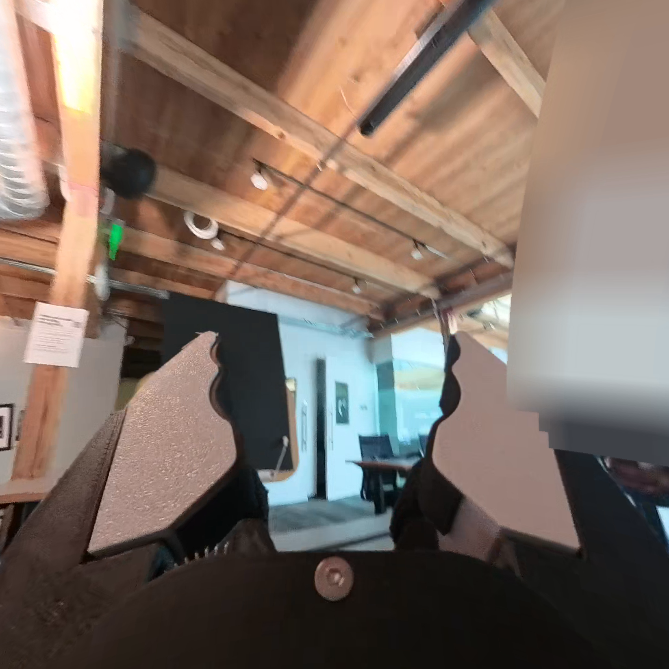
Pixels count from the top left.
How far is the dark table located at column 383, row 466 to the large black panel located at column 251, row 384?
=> 2.14 meters
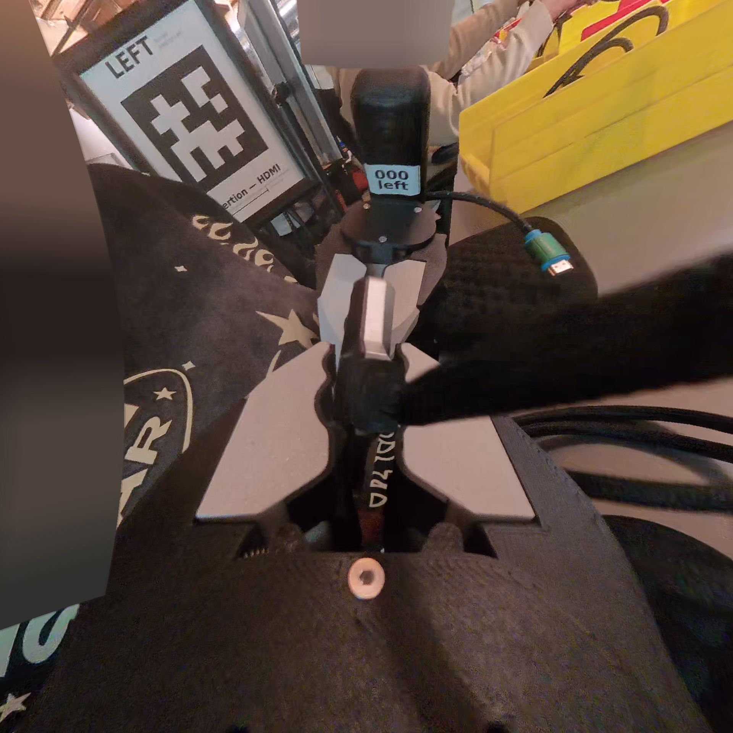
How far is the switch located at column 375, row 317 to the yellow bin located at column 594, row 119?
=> 0.36 meters
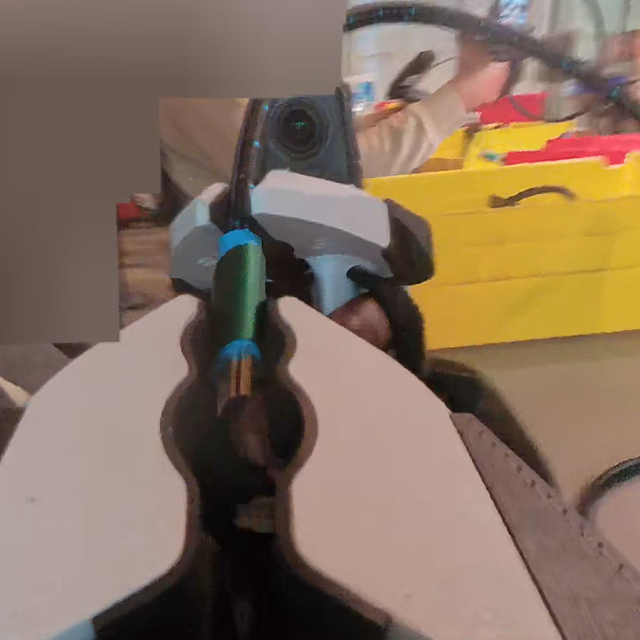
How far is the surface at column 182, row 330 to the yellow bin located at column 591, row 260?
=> 0.42 meters
